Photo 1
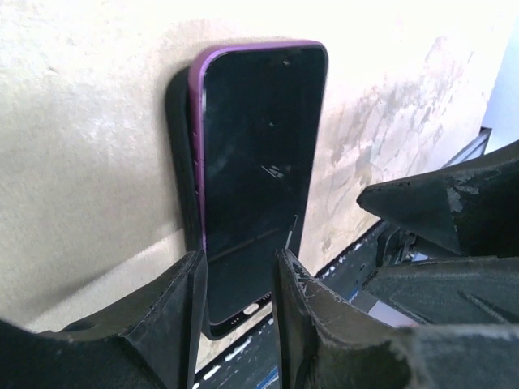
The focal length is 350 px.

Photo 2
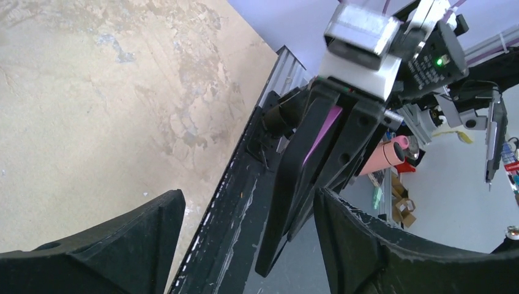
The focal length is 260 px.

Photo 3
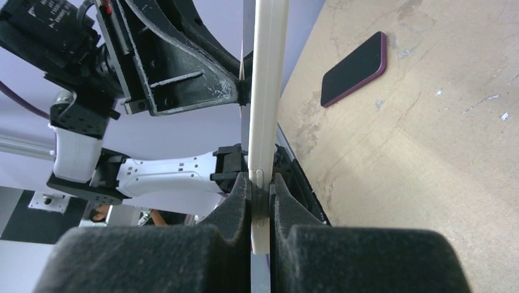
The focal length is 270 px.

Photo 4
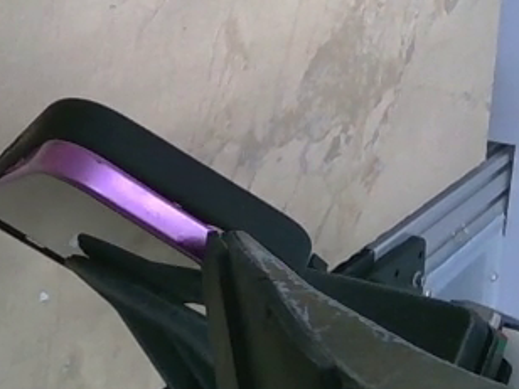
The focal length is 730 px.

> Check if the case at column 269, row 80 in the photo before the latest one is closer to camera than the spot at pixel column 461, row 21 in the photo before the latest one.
yes
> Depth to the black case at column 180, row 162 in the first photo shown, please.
approximately 144 mm
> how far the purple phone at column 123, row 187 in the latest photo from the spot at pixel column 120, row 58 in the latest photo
approximately 198 mm
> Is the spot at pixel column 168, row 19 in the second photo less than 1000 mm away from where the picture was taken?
yes
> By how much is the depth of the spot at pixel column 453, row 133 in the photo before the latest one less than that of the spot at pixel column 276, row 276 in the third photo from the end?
221 mm
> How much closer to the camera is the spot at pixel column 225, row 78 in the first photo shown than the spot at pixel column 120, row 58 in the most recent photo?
202 mm
